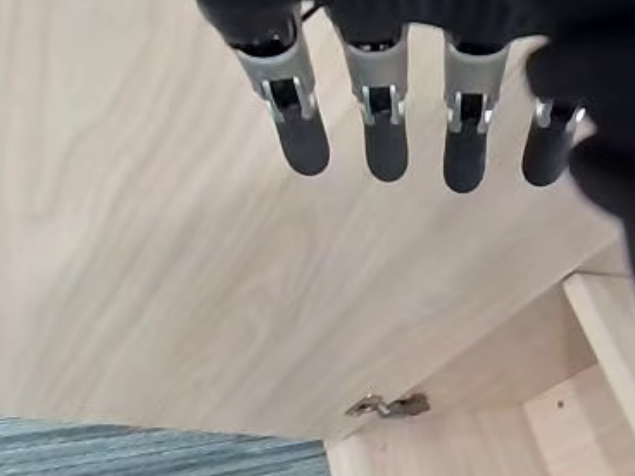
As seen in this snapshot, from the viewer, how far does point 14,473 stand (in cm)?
47.9

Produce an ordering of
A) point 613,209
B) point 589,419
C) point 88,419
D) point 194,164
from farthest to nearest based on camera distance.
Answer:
point 589,419 > point 88,419 > point 194,164 > point 613,209

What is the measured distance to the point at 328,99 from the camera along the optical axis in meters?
0.241

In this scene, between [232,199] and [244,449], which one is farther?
[244,449]

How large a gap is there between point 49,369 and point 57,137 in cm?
22.0

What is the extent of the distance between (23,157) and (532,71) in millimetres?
248

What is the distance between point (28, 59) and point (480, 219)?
21.8 centimetres

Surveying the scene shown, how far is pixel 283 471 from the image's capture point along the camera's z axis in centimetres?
57.3

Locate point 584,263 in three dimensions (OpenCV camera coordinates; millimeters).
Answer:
(180, 16, 343)

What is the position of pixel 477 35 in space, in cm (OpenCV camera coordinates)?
(2.4, -3.1, 8.3)

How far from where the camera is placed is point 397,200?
0.288 m

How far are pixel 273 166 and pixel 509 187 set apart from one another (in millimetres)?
124

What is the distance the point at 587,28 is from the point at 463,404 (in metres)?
0.605

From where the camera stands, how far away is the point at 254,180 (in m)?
0.275

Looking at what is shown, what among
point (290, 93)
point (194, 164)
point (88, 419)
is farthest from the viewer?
point (88, 419)

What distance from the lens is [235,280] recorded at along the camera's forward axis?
33.5cm

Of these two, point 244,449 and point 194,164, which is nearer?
point 194,164

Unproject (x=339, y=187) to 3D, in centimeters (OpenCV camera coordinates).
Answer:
(1.2, -2.5, 27.8)

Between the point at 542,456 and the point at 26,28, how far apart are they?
68.5 cm

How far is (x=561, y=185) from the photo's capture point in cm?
28.0

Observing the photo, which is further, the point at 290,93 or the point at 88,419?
the point at 88,419

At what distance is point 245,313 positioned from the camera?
1.197ft

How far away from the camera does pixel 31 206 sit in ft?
0.940
